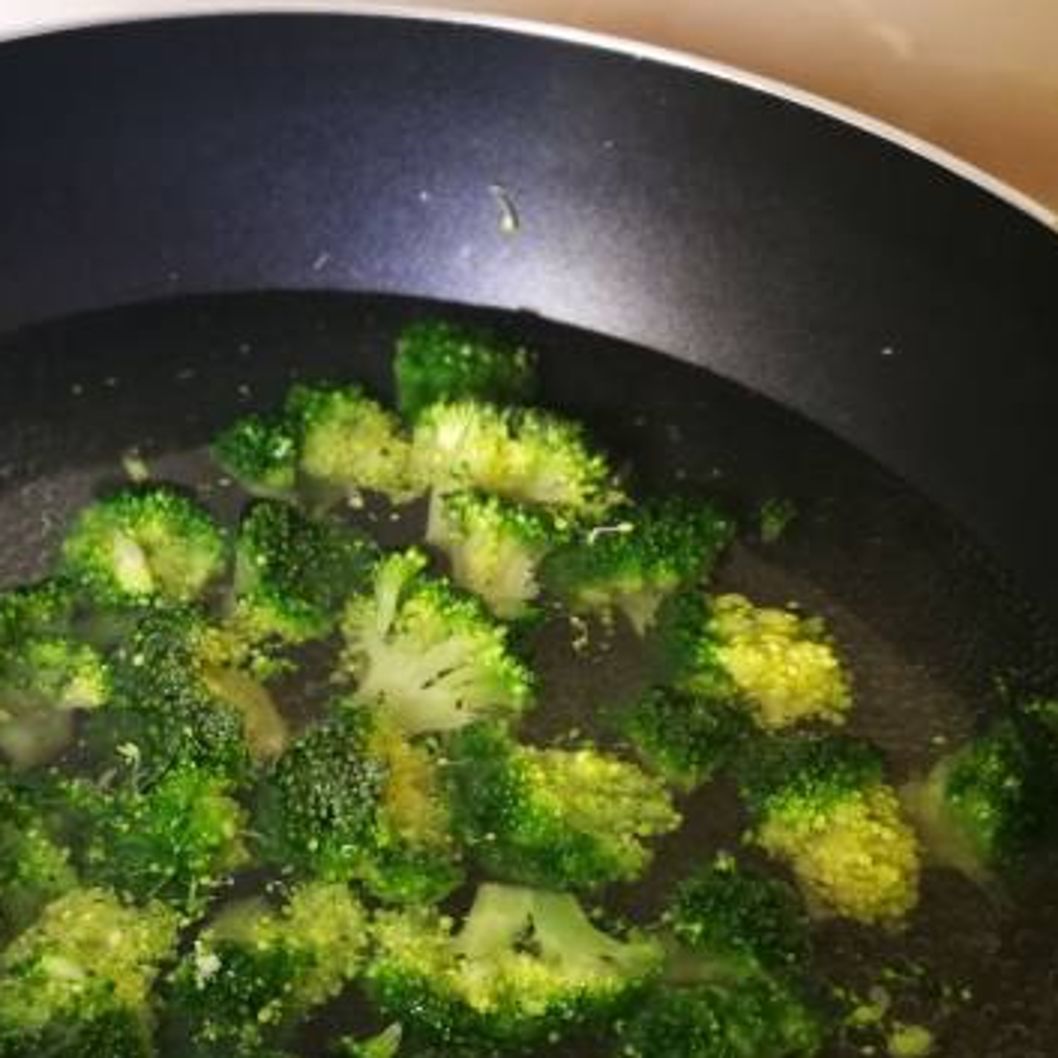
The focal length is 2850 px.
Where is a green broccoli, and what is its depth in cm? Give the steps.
Position in the image: (502, 969)
Endpoints: (364, 972), (657, 966)
Size in pixels = sqrt((657 - 364)^2 + (972 - 966)^2) = 293 px
True size: about 4.2 cm
Depth = focal length * true size / size in pixels = 2850 * 4.2 / 293 = 40.9 cm
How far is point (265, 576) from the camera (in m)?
0.45
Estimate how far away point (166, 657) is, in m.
0.44
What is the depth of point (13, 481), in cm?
46.8
